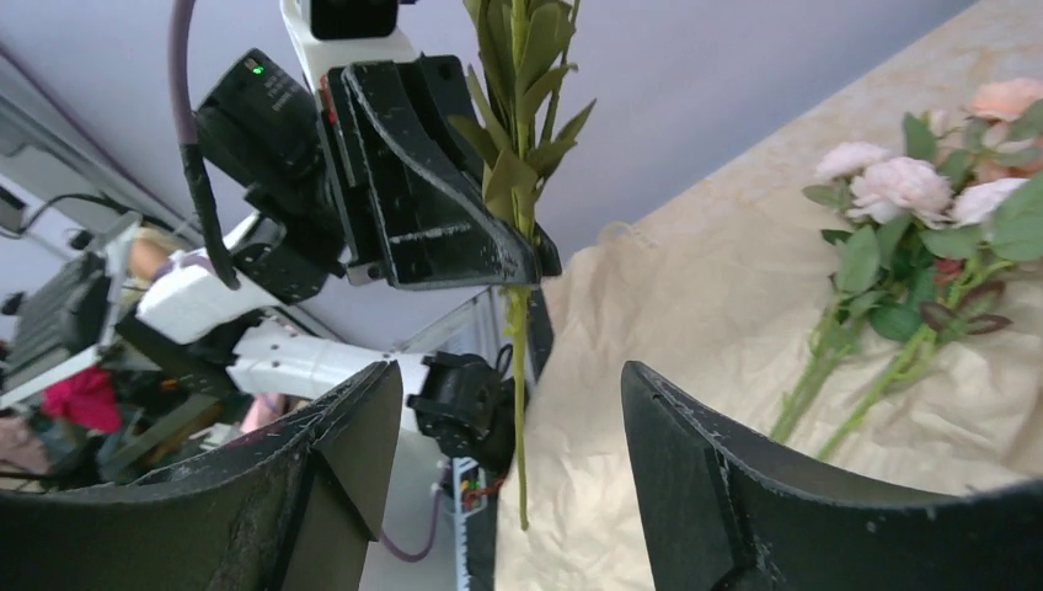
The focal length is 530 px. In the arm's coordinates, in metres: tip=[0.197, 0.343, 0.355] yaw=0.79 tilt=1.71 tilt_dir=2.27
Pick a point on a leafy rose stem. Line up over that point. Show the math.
Leafy rose stem: at (907, 368)
Spot straight below the gripper: below the picture
Gap right in the picture ≈ 0.146 m
Gap up in the picture ≈ 0.169 m
Picture right, in the arm's axes = (cos(yaw), sin(yaw)) = (cos(0.79), sin(0.79)) = (0.704, 0.710)
Picture up, in the arm's axes = (-sin(yaw), cos(yaw)) = (-0.710, 0.704)
Move = gap right · picture right + gap up · picture up = 0.146 · (0.704, 0.710) + 0.169 · (-0.710, 0.704) = (-0.017, 0.223) m
Goal = tip + move = (0.197, 0.343) + (-0.017, 0.223) = (0.180, 0.566) m
Distance to move = √((-0.017)² + 0.223²) = 0.224 m
Lined up already (within 0.02 m)? 0.224 ≥ 0.02, so no
